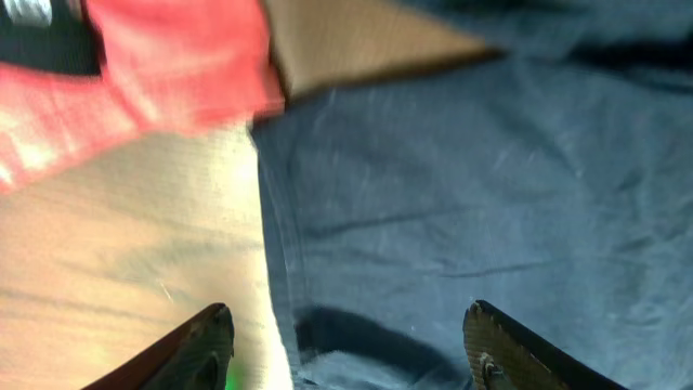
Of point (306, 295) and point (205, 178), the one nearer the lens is point (205, 178).
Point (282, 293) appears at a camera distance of 23 cm.
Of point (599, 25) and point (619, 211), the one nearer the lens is point (599, 25).
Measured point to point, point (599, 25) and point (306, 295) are 22 cm apart.
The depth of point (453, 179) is 20 cm.
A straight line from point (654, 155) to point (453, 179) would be 12 cm long.
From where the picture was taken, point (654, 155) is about 20 cm away.
